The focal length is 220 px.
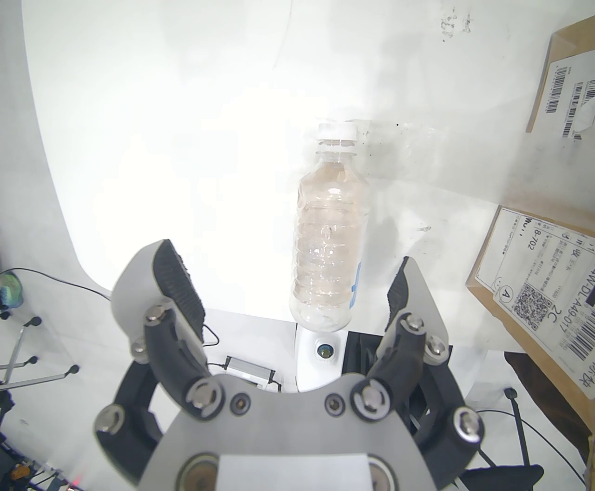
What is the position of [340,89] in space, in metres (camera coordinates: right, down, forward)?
(0.043, -0.132, 0.179)

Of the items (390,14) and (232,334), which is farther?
(232,334)

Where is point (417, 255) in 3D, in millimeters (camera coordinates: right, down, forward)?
(137, 8, 234)

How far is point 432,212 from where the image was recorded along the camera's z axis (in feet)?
0.697

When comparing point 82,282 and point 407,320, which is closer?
point 407,320

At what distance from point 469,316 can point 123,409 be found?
13.12 inches

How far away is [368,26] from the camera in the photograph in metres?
0.158

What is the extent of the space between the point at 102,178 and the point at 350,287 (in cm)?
29.3

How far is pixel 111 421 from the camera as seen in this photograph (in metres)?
0.062

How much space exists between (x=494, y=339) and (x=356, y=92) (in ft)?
1.099

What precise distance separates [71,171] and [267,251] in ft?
0.810

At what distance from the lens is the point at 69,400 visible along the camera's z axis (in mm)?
1676

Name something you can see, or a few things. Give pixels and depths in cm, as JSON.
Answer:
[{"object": "plastic bottle", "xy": [329, 242], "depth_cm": 18.1}]

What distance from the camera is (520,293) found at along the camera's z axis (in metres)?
0.168

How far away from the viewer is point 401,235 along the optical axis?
226mm

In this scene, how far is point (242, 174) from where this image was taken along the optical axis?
0.724 ft

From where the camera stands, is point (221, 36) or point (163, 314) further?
point (221, 36)

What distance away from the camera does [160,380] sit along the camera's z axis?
0.222ft
